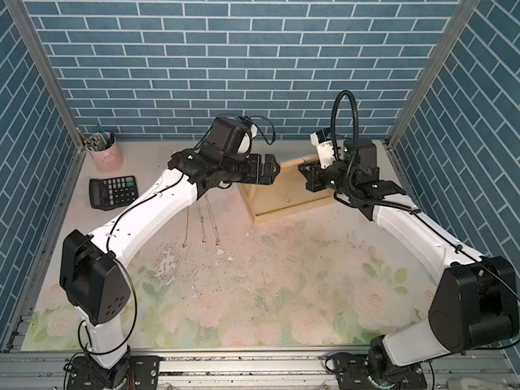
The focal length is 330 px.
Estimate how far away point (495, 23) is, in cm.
80.7
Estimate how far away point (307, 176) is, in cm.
83.7
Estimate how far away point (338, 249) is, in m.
0.960
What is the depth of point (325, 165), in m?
0.780
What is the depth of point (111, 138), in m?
1.083
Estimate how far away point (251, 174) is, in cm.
70.4
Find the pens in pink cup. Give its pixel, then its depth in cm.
(97, 141), 98.9 cm
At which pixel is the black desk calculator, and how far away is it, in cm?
(105, 193), 105.0 cm
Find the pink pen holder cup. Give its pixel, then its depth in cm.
(110, 160), 107.7 cm
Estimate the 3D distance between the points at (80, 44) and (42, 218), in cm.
54.7
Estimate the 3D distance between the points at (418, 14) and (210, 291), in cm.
95.3
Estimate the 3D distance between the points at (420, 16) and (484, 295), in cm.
76.3
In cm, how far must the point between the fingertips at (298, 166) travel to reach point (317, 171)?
10.7
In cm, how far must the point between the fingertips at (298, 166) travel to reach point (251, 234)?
26.2
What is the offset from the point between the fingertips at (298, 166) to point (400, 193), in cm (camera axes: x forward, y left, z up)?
-25.4, -13.4, -5.2
